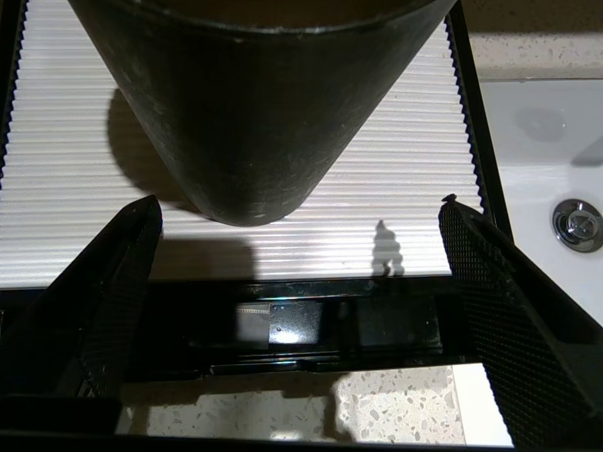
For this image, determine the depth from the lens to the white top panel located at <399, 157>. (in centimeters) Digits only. 17.9
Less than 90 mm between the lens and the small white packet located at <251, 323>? No.
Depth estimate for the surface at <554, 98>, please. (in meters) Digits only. 0.325
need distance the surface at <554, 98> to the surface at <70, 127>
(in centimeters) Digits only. 33.5
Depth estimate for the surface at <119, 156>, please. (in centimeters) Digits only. 16.0
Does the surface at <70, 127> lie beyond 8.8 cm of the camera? Yes.
